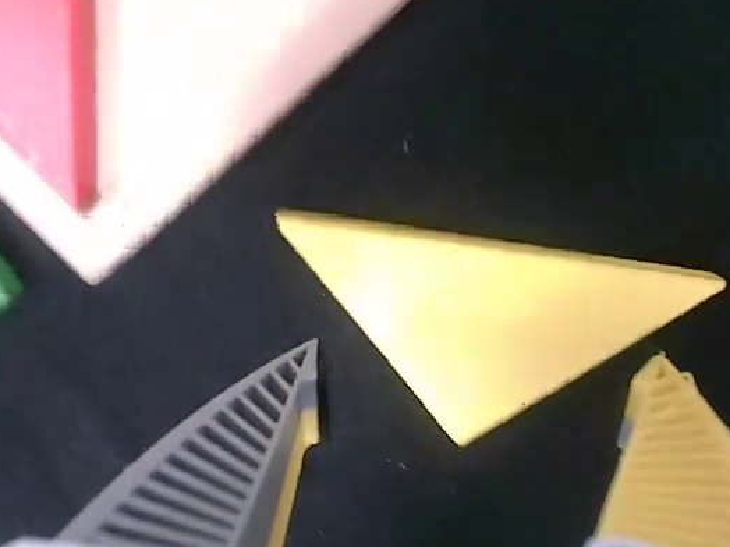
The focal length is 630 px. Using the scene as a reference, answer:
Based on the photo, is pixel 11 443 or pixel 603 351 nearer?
pixel 603 351

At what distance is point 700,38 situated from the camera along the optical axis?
0.129 metres

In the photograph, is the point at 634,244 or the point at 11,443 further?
the point at 11,443

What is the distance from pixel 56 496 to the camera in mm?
169

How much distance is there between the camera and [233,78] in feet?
0.442

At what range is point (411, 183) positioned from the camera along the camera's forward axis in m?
0.140

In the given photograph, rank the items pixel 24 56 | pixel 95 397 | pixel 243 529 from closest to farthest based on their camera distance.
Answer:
1. pixel 243 529
2. pixel 24 56
3. pixel 95 397

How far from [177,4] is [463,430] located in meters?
0.112

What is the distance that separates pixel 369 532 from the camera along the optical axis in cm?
16.7

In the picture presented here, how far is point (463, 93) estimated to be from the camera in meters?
0.134

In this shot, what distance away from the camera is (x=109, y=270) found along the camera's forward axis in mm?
149

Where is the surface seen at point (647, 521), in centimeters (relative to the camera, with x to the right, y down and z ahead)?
(3.7, 3.2, 8.4)

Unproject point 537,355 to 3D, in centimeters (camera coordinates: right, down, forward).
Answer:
(3.8, 1.8, 14.1)

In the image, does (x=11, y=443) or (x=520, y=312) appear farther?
(x=11, y=443)

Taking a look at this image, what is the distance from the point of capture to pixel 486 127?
0.446ft

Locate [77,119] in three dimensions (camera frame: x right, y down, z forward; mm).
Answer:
(-61, -33, 133)

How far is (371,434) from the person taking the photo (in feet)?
0.520

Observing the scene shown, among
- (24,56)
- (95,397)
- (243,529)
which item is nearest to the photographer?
(243,529)

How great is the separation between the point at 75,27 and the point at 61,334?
0.237 feet

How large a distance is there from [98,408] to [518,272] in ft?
0.357

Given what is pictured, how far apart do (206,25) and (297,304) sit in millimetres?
64

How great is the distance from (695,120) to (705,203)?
0.018 meters
